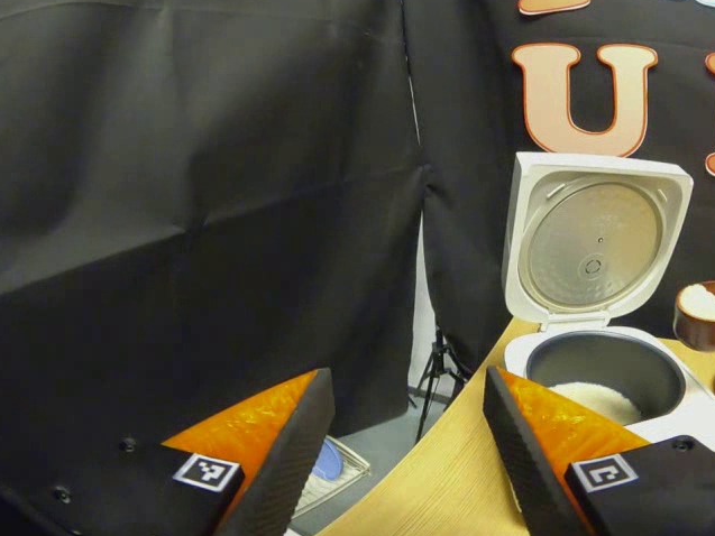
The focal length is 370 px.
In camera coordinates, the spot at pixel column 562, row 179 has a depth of three hundred twenty-seven millimetres.
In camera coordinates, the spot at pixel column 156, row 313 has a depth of four hundred sixty-one millimetres.
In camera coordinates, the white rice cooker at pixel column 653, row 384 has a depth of three hundred twenty-two millimetres.
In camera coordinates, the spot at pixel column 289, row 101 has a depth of five hundred sixty-five millimetres.
